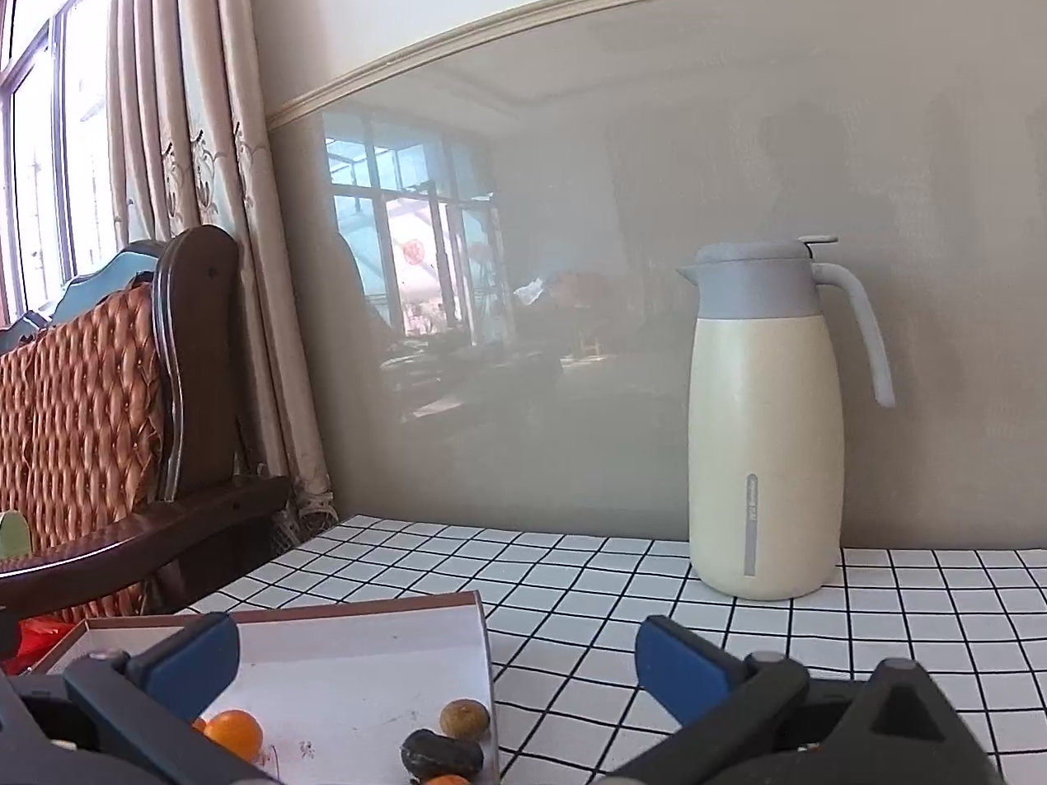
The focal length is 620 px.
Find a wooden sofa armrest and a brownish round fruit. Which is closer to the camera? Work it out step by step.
Wooden sofa armrest: at (81, 571), depth: about 52.0 cm
Brownish round fruit: at (465, 720), depth: about 32.5 cm
Compare the depths: 32.5 < 52.0
Closer: brownish round fruit
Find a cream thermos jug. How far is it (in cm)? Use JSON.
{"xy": [763, 392], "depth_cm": 39.0}
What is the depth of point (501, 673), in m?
0.404
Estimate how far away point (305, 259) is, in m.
0.757
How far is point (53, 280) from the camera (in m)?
1.453
